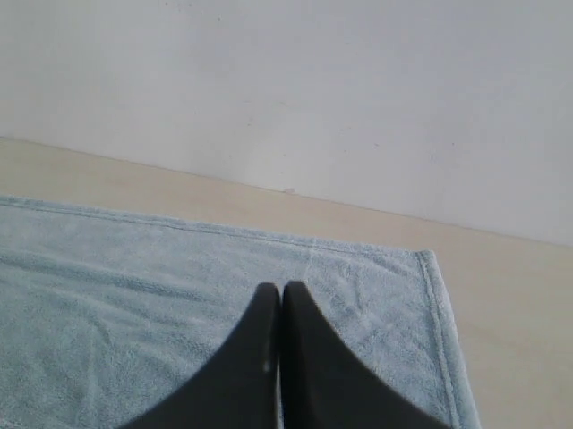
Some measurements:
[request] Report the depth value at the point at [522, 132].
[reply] 59 centimetres
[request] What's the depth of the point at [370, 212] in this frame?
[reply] 69 centimetres
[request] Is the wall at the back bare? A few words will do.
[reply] Yes, it looks bare.
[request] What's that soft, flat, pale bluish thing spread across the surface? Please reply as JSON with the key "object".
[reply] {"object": "towel"}
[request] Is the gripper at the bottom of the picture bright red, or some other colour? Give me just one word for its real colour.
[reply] Black
